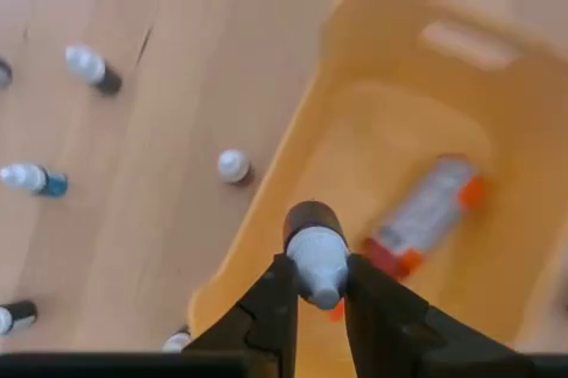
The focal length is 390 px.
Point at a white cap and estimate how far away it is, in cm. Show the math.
Location: (232, 159)
Edge pixels: (233, 150), (233, 182)
Size in pixels = 182 - 150 = 32 px
Real size ≈ 2.0 cm
Depth = focal length × real size / size in pixels = 390 × 2.0 / 32 = 24.4 cm
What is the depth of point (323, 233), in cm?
11.1
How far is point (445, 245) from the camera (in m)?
0.245
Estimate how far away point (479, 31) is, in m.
0.191
